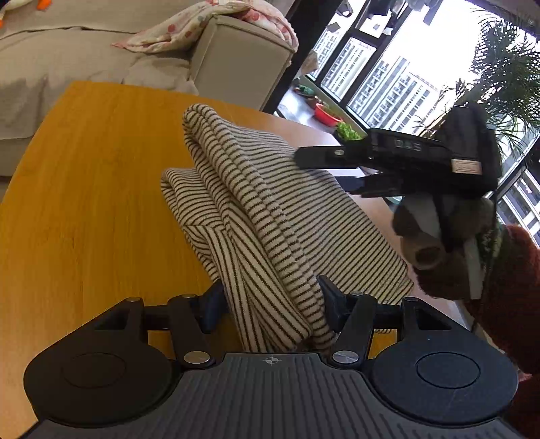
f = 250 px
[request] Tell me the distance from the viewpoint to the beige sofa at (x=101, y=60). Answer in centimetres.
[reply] 48 centimetres
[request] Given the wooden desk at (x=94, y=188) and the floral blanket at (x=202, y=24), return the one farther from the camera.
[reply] the floral blanket
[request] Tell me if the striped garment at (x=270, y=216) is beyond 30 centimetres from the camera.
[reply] no
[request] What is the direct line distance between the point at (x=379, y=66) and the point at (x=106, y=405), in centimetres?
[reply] 313 centimetres
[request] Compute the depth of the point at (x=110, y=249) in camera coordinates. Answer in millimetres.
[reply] 152 millimetres
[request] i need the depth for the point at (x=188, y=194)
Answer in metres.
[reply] 0.16 metres
